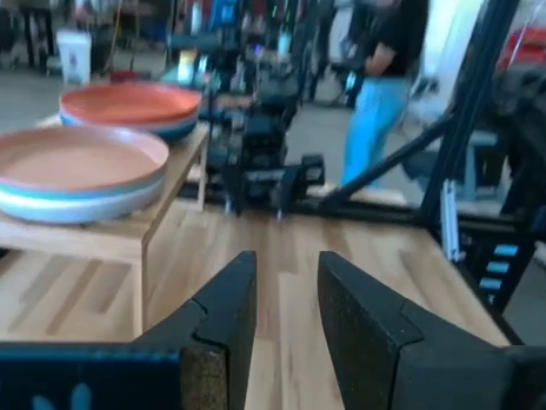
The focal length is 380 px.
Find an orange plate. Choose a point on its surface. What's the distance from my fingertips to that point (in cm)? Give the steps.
Where the fingertips would meet: at (293, 269), depth ≈ 11.0 cm
Orange plate: at (122, 104), depth ≈ 59.1 cm
Ahead = object depth - fingertip depth = 59.1 - 11.0 = 48.1 cm
Right of the fingertips ≈ -22.0 cm
Down from the fingertips ≈ -17.2 cm
Total distance = sqrt(ahead^2 + right^2 + down^2) = sqrt(48.1^2 + (-22.0)^2 + (-17.2)^2) = 55.6 cm
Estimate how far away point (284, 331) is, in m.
0.49
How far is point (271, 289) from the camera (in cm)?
56.6
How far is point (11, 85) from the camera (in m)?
4.56
